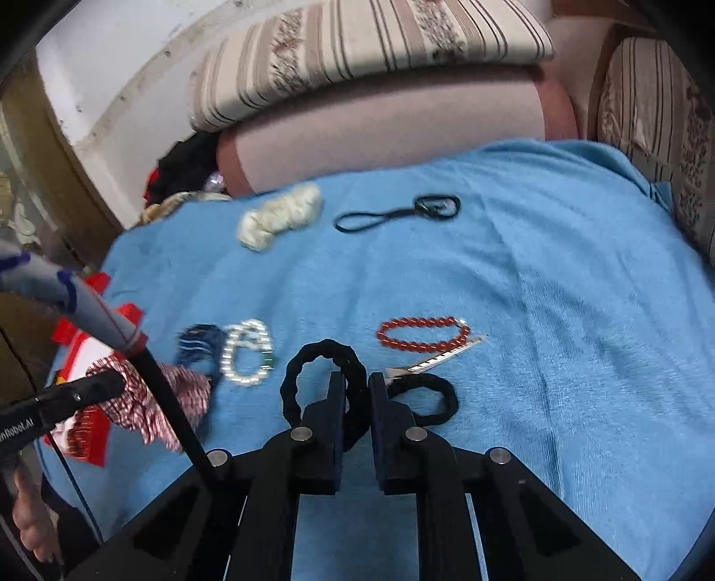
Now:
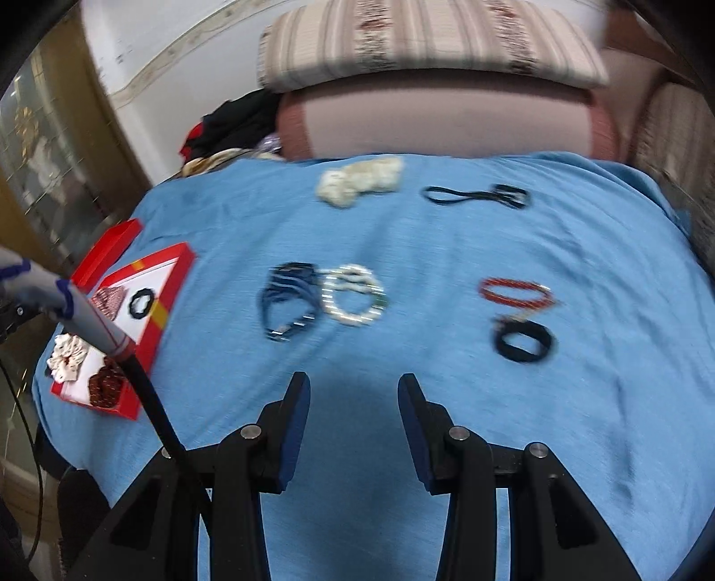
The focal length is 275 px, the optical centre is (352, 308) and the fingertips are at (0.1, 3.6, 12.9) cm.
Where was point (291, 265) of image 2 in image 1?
[198, 327]
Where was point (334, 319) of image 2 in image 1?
[230, 382]
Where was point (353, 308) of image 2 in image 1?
[246, 369]
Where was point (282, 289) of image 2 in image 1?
[191, 352]
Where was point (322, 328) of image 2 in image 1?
[220, 391]
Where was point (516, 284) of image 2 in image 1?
[423, 323]
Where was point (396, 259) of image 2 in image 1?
[289, 311]
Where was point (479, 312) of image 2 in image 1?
[373, 363]
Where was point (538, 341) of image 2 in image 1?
[443, 396]
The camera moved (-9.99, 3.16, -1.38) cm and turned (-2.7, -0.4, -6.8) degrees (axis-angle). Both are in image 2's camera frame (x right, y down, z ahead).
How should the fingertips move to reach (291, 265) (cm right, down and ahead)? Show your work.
Same point in image 1: (198, 327)
Lens distortion: too large to triangulate
Estimated depth ~ 25.9 cm
Right of the camera ~ -5.9 cm
Down from the camera ~ -4.1 cm
Offset = (right, down, depth) - fingertips = (-5.9, -4.1, 25.9) - (0.1, 3.6, 12.9) = (-6.0, -7.7, 13.0) cm
Between the fingers? no
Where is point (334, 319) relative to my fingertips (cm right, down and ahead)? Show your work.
Same point in image 1: (230, 382)
Lens distortion: too large to triangulate
Estimated depth ~ 24.4 cm
Right of the camera = (x - centre x) * depth / focal length = (334 - 352) * 24.4 / 275 = -1.6 cm
Down from the camera = (y - centre y) * depth / focal length = (319 - 308) * 24.4 / 275 = 1.0 cm
Offset = (right, down, depth) - fingertips = (-1.6, 1.0, 24.4) - (0.1, 3.6, 12.9) = (-1.7, -2.6, 11.5) cm
Between the fingers? no
